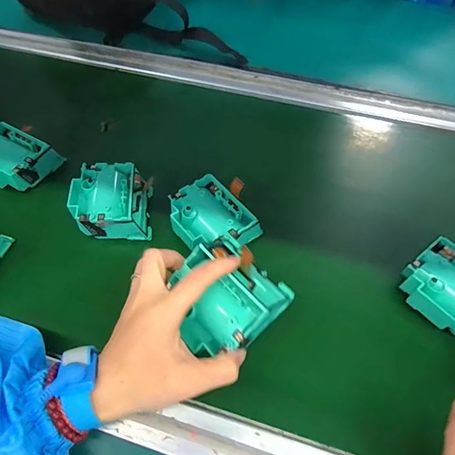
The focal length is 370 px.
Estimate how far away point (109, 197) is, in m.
0.36
